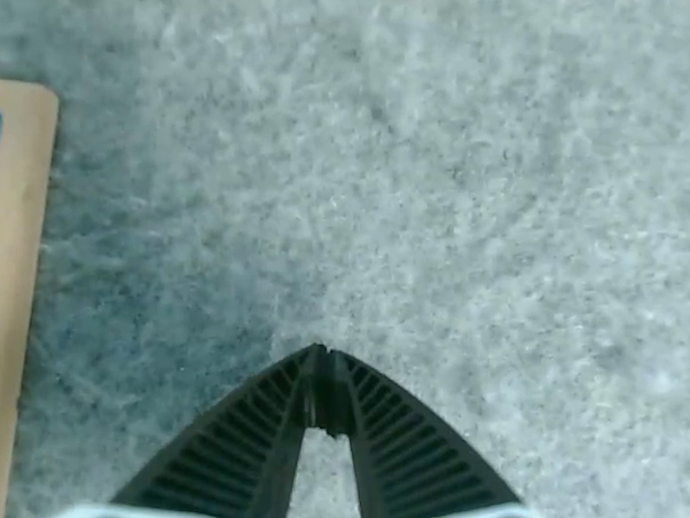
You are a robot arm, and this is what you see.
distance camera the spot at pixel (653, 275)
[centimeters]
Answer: 13.7cm
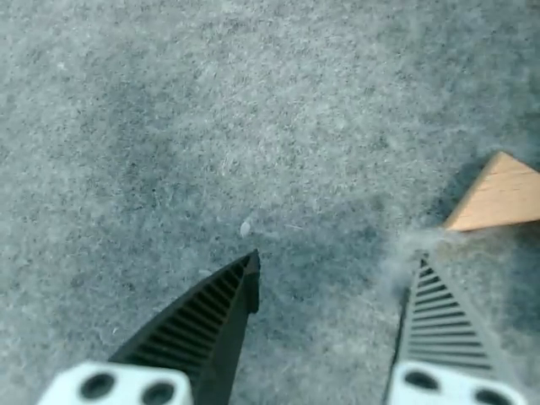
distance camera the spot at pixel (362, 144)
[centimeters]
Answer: 14.7cm
